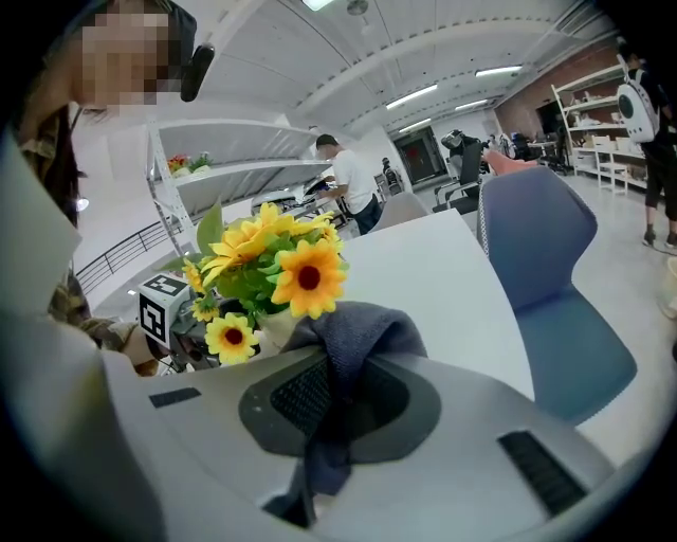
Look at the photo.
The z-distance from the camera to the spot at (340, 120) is 315 cm.
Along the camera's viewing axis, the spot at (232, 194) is 119 cm out.
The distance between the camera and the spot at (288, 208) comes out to 123 cm.
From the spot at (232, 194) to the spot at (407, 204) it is 147 cm.
